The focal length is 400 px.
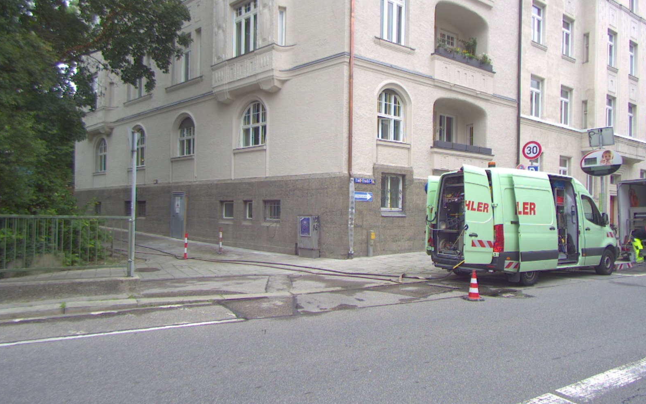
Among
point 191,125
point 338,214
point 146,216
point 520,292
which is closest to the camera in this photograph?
point 520,292

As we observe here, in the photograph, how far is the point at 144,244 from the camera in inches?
640

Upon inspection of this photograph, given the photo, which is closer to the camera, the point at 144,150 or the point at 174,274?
the point at 174,274

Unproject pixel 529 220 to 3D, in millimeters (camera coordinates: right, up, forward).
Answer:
(4624, -400, 9136)

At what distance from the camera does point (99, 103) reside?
79.4 feet

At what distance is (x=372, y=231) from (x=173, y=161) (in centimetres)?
1132

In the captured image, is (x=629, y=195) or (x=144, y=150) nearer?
(x=629, y=195)

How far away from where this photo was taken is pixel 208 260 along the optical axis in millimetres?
12928

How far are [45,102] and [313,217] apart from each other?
30.8 feet

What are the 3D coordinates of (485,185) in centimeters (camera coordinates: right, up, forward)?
(363, 36, 908)

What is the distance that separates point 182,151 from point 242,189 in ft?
17.9

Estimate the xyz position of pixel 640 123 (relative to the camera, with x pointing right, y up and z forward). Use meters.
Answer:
(19.88, 4.73, 25.82)

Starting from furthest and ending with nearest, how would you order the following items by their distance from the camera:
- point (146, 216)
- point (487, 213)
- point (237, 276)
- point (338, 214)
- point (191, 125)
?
point (146, 216), point (191, 125), point (338, 214), point (237, 276), point (487, 213)

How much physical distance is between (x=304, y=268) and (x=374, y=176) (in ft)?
16.1

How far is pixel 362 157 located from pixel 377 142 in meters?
0.88

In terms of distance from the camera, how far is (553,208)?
10.8 meters

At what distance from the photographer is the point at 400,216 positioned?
1510 cm

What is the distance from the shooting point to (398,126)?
15501 millimetres

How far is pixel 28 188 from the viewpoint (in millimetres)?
12299

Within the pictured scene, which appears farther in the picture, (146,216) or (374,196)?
(146,216)

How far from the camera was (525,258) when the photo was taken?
8.95 meters

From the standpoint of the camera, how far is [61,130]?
13.4m

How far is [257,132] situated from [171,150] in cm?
633
